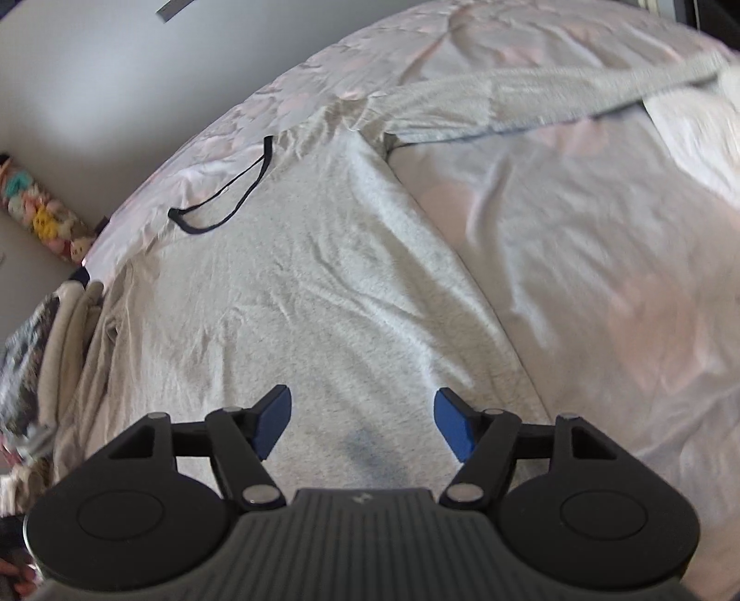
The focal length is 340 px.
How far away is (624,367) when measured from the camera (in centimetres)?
13.9

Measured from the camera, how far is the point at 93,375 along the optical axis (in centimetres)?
41.1

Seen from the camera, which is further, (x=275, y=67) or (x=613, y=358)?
(x=275, y=67)

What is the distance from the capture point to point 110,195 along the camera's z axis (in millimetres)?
1570

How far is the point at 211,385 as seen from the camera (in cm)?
26.9

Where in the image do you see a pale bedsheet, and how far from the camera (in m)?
(601, 254), 0.173 m

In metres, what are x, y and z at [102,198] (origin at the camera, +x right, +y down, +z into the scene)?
(-1.568, -0.677, 1.561)

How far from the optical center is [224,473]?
0.203 feet

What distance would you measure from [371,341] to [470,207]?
0.12m

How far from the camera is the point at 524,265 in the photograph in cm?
19.6

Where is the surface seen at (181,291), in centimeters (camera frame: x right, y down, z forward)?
(-21.9, -2.3, 37.7)

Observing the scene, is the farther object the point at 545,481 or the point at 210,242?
the point at 210,242

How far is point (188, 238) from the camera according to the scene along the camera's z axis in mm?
442

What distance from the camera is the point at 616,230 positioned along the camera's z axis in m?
0.17

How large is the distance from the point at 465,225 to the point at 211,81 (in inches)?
67.64

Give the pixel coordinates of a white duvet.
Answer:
[693,120]

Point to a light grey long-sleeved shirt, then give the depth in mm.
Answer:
(300, 295), 273 mm

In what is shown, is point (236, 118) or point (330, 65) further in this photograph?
point (236, 118)

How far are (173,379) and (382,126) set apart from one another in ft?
1.10

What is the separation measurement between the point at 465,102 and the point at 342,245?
0.20 meters
